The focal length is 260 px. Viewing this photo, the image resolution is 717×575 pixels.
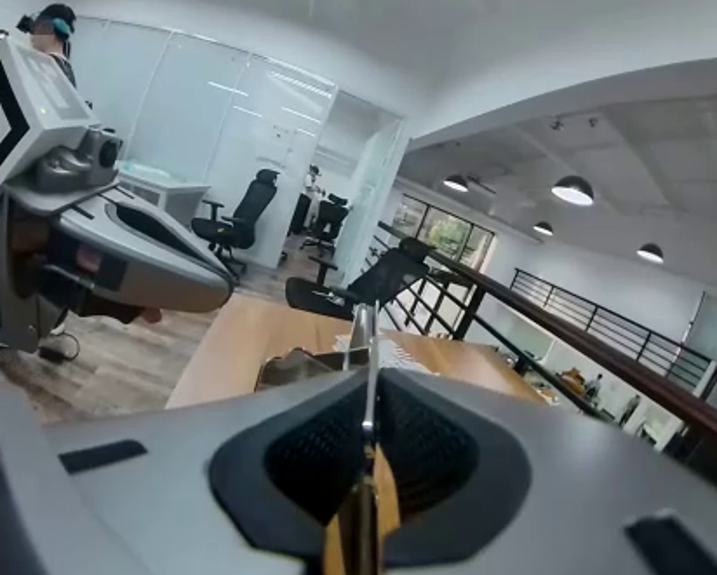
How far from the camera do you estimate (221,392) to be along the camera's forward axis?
432 mm

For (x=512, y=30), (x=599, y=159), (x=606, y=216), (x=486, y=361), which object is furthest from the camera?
(x=606, y=216)

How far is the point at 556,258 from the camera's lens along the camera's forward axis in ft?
16.591

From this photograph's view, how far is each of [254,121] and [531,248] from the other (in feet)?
21.687

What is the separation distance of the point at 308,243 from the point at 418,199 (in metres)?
2.786

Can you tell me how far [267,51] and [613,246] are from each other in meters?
6.421

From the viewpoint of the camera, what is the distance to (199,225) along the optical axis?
2.210 m

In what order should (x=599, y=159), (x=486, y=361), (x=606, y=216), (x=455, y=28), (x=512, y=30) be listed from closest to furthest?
(x=486, y=361) → (x=512, y=30) → (x=455, y=28) → (x=599, y=159) → (x=606, y=216)

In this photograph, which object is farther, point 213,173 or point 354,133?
point 354,133

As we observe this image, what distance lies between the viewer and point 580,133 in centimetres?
241.2

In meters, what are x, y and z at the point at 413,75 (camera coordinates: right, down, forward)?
(0.634, -2.513, 2.444)

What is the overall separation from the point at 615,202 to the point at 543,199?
1.627 m

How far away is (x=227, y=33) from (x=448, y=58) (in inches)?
106.71

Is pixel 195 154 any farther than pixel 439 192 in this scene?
No

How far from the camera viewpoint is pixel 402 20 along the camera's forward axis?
2.035m

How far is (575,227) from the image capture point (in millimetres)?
4427

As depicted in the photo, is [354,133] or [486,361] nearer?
[486,361]

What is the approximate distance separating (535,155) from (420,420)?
5254 millimetres

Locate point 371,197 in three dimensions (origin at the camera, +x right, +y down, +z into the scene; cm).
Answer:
(15.6, -110.5, 307.6)

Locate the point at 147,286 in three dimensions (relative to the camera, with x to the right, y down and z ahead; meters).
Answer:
(-0.110, 0.003, 0.118)

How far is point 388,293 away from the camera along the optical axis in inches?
65.01

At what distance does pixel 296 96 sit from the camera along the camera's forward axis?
2450 mm

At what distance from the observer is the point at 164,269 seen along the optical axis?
12.0 cm
